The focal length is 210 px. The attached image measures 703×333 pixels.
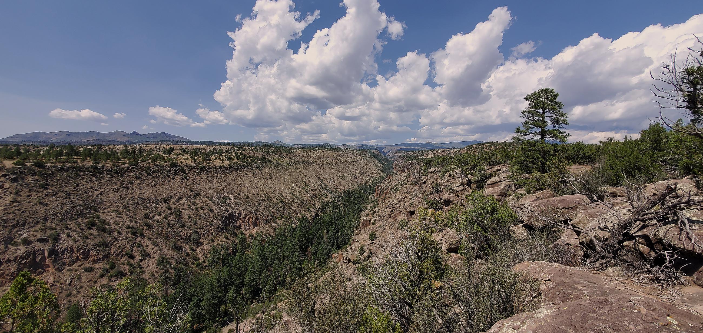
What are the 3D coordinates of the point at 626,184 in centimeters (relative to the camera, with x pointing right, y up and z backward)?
(2112, -136, -1633)

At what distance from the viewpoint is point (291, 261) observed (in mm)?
52719

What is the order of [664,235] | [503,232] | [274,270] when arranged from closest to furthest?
[664,235] → [503,232] → [274,270]

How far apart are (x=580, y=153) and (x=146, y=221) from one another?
90.6 m

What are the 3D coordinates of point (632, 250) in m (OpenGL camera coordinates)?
(11.61, -3.49, -8.79)

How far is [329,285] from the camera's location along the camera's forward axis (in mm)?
14227

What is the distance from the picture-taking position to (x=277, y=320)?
45.6 ft

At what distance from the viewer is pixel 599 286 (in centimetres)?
769

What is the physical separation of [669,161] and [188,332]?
5656 cm

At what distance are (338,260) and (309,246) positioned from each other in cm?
2320

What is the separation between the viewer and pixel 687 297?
21.4ft

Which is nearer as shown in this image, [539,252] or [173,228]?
[539,252]

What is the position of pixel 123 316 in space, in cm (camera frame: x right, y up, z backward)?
(-1895, -1250, -1772)

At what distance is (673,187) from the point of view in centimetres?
874

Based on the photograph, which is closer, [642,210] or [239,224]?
[642,210]

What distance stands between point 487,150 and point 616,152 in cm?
5119

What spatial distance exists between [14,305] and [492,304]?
2721 cm

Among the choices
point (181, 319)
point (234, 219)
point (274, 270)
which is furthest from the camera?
point (234, 219)

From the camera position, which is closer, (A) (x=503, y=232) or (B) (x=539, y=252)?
(B) (x=539, y=252)

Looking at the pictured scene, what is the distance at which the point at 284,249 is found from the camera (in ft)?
193

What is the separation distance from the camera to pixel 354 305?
12969 mm

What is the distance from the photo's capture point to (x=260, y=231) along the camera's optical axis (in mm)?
68188

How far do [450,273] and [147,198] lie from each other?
245 ft
